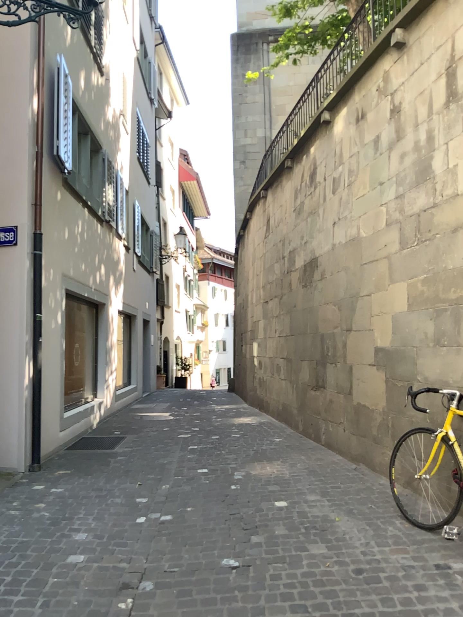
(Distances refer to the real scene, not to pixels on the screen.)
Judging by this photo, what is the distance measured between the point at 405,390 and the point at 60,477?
10.7ft

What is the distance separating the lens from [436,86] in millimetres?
4059

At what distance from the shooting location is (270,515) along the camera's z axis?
150 inches

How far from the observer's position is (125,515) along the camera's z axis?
153 inches

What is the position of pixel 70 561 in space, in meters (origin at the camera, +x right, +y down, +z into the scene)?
(-0.99, 1.55, 3.12)

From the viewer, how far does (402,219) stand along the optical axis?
4.50m

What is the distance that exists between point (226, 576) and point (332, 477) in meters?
2.01

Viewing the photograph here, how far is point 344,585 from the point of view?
2.73 metres

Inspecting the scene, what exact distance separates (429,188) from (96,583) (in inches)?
143

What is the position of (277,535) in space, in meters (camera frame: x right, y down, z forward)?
(0.30, 1.53, 3.45)

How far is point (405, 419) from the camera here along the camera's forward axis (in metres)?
4.36

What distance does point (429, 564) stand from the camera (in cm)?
293

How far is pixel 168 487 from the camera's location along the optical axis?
461 centimetres

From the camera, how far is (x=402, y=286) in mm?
4430

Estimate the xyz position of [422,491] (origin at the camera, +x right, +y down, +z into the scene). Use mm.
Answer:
(1372, 1339, 3717)
